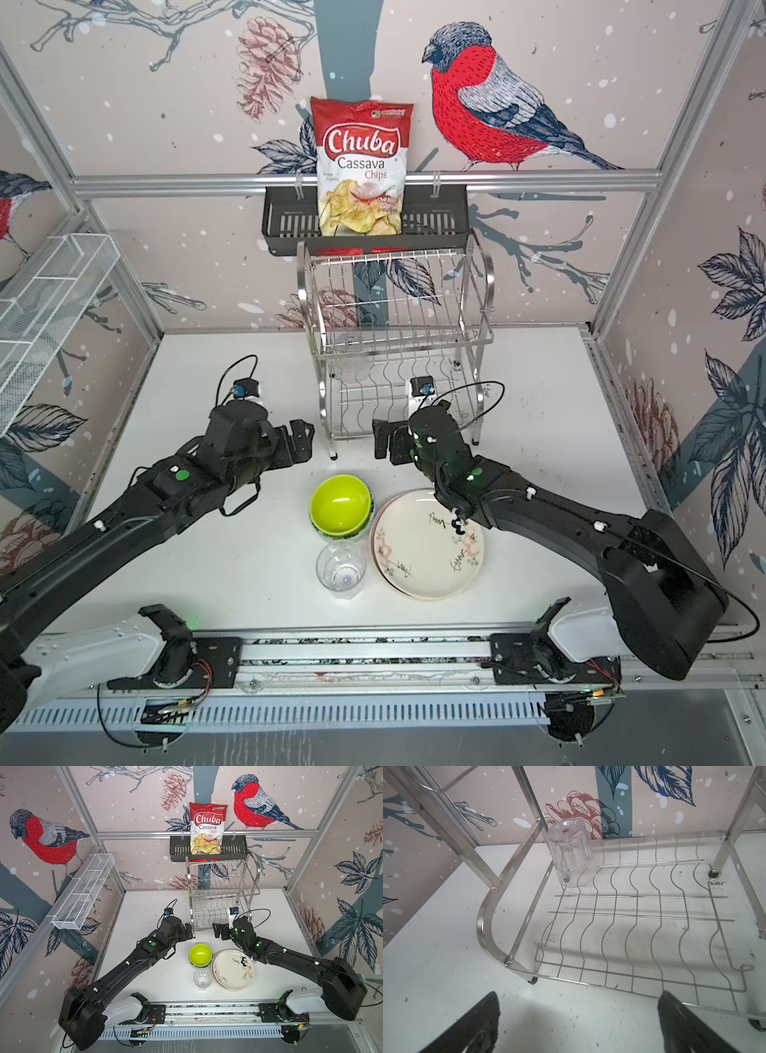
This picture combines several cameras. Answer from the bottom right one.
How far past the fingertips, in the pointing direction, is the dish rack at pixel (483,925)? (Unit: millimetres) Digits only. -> 100
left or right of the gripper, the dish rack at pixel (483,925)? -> left
